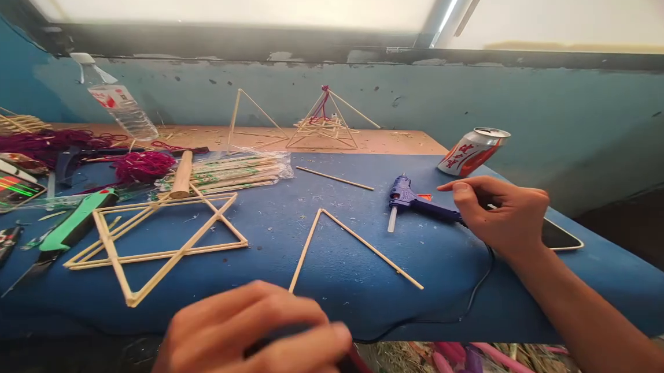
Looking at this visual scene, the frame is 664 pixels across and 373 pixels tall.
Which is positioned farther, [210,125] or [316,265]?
[210,125]

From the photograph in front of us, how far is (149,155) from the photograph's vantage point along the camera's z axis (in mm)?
297

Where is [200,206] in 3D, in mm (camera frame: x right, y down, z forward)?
(-217, 44, 270)

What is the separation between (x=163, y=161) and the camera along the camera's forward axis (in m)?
0.31

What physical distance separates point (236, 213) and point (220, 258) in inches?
3.56

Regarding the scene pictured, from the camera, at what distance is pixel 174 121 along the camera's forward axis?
22.26 inches

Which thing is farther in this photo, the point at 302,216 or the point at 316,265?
the point at 302,216

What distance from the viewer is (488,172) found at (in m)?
0.47

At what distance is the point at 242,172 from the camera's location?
1.108 ft

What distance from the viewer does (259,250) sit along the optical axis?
0.724 feet

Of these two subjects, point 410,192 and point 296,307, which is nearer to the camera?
point 296,307

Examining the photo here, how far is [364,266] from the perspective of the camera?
8.80 inches

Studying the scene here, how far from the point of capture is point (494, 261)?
0.25m

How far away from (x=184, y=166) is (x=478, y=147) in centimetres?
54.0

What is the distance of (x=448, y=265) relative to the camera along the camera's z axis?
24.0cm

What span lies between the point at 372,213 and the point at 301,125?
343 mm

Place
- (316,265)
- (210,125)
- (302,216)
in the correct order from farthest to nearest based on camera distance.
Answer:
(210,125) → (302,216) → (316,265)

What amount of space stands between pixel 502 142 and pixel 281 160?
398mm

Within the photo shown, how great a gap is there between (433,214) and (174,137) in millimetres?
673

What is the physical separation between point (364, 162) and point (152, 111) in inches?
27.34

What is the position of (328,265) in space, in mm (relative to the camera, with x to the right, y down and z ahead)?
(-6, 128, 218)

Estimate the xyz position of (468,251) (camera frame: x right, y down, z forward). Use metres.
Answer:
(0.176, 0.114, 0.263)

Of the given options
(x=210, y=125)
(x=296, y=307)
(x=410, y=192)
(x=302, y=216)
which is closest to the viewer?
(x=296, y=307)
